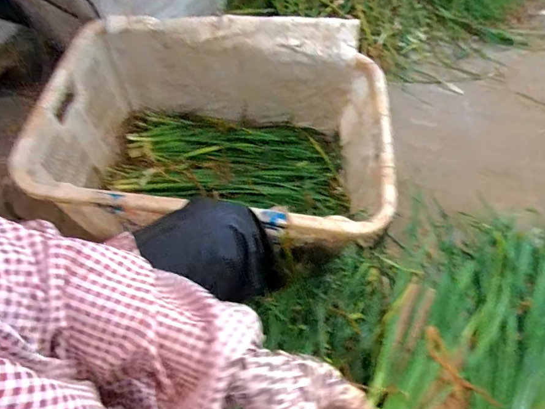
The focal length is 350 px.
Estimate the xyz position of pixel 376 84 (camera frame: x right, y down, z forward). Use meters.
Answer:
(0.227, -0.260, 0.763)

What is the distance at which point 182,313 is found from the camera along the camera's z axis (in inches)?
12.12

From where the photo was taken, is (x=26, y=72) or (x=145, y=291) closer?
(x=145, y=291)

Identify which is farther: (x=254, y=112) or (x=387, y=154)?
(x=254, y=112)

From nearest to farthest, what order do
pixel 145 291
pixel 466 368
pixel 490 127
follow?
pixel 145 291, pixel 466 368, pixel 490 127

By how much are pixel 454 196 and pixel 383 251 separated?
0.340m

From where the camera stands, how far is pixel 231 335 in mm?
276

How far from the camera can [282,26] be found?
0.787 meters

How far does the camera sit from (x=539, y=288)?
1.674 ft

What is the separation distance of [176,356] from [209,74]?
761 millimetres

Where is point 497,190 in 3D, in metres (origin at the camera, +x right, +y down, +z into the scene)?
(0.719, -0.043, 1.115)

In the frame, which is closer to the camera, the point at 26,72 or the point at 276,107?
the point at 276,107

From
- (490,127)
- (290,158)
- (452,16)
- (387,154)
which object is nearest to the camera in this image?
(387,154)

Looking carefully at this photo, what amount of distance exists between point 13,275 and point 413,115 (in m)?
1.185

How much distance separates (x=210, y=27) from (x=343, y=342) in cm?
72.4

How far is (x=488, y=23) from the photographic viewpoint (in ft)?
4.942

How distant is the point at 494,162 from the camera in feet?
3.858

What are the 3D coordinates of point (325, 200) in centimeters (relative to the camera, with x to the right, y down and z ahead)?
(12.7, -1.0, 82.6)

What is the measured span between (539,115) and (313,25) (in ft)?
3.411

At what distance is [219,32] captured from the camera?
0.799 meters

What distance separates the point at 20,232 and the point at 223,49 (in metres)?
0.671

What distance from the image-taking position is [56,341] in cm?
28.4

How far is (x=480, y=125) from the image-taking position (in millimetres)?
1257
